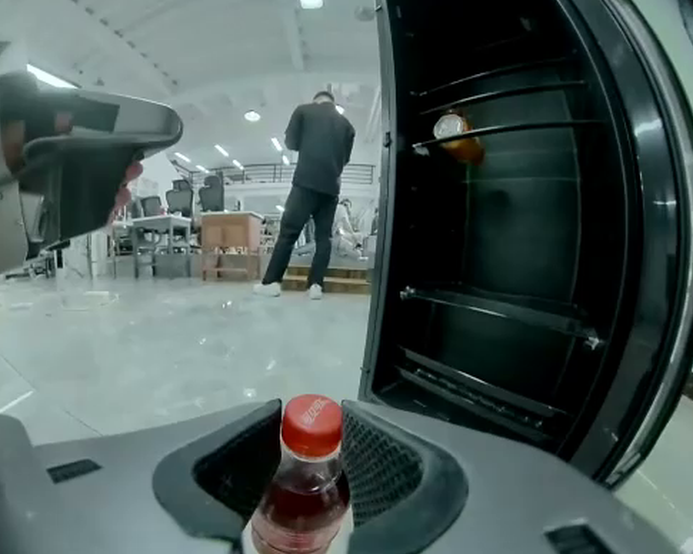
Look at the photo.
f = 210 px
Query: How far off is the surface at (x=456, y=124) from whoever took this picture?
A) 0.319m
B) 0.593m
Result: A
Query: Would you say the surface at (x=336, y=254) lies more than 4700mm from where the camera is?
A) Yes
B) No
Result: B
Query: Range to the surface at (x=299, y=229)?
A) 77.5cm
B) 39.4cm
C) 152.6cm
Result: C
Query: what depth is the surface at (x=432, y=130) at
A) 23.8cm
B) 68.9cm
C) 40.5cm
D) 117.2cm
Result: C
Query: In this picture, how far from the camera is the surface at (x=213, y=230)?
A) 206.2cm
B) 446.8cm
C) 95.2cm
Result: A
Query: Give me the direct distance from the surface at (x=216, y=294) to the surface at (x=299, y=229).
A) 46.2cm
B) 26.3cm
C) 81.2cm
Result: C
